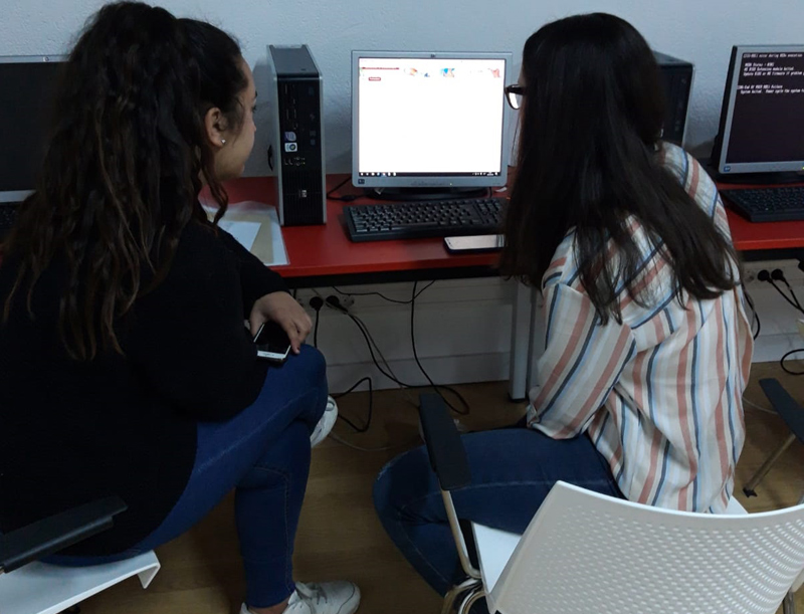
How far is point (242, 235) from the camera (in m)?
1.75
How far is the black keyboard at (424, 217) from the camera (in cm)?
177.1
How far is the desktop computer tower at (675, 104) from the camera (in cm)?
192.3
